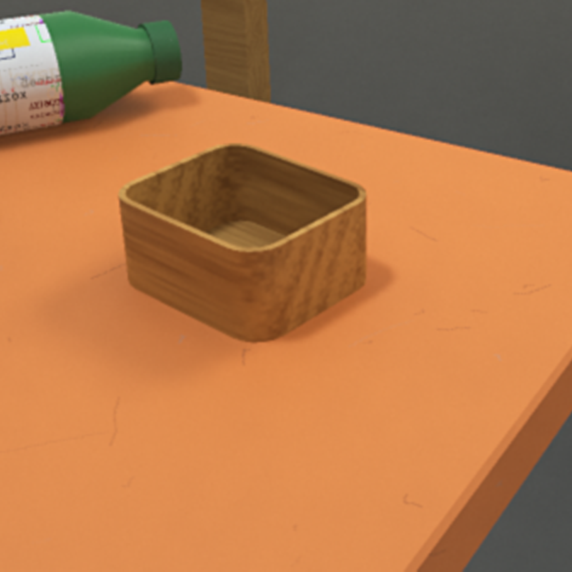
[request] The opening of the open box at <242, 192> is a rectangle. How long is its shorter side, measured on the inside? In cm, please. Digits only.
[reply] 6
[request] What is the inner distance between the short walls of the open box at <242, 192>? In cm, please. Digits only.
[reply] 7
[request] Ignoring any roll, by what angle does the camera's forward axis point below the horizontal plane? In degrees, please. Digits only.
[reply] 31
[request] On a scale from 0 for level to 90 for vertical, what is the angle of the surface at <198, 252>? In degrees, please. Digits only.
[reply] 90
